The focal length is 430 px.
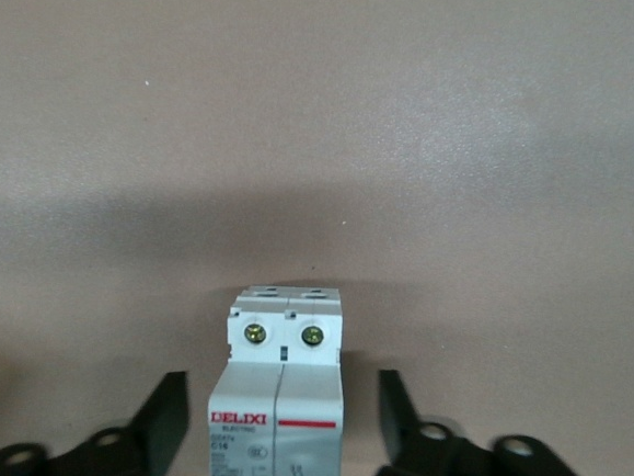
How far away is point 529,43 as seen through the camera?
6.26 inches

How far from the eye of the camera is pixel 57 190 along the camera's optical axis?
0.17m

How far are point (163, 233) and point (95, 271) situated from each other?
0.03 metres

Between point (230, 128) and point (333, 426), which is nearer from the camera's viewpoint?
point (333, 426)

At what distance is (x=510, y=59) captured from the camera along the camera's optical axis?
16.0cm

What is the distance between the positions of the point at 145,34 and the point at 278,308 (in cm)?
11.8

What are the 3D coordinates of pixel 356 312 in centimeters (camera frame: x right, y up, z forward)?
(1.6, -3.0, 17.4)

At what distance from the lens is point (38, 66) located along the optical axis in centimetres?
16.4

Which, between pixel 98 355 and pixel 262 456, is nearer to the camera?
pixel 262 456

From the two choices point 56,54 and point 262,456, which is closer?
point 262,456

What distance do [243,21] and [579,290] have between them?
17.0cm

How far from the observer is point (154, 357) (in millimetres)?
179

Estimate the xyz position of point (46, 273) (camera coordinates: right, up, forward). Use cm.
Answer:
(-11.4, -1.5, 17.6)

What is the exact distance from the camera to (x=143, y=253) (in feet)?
0.57

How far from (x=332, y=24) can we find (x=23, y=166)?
0.449ft

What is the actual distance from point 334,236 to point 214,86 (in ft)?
0.25

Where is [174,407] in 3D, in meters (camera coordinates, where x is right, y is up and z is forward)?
(-0.047, -0.056, 0.140)

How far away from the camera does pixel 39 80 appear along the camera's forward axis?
0.17 metres

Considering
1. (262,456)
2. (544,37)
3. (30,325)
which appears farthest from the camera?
(30,325)

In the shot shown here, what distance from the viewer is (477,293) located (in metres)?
0.17

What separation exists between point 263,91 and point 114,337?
0.12m

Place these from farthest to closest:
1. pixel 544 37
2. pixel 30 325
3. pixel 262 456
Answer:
pixel 30 325 > pixel 544 37 > pixel 262 456

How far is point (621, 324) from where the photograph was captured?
0.566ft
